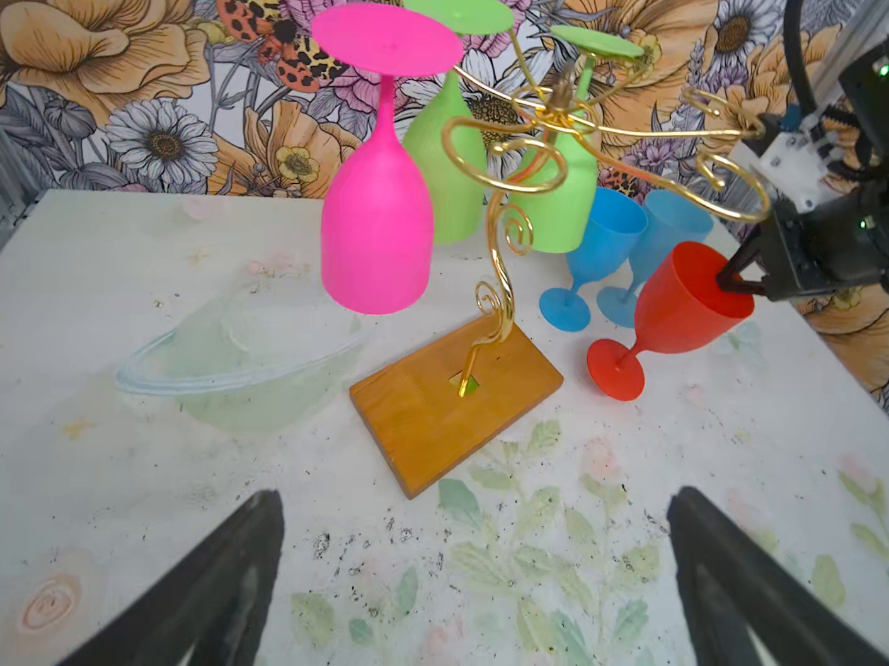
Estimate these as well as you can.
Fingertips to the green goblet @ (x=465, y=11), what's the distance? No need to be exact. Don't use digits.
eleven inches
